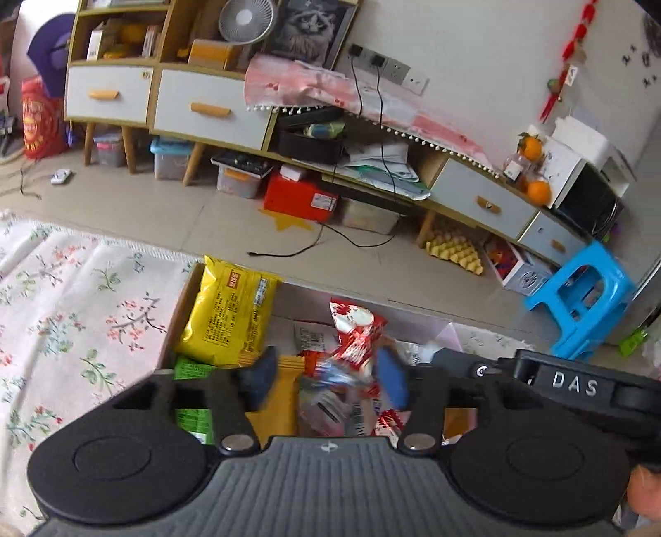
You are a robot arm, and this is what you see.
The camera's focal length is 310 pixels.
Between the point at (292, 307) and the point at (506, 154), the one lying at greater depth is the point at (506, 154).
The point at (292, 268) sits 816 millimeters from the camera.
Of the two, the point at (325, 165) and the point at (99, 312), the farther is the point at (325, 165).
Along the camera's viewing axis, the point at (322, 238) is 955 millimeters out.
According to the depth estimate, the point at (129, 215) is 736 millimeters from the camera.
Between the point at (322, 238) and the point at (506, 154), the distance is 851 millimeters.
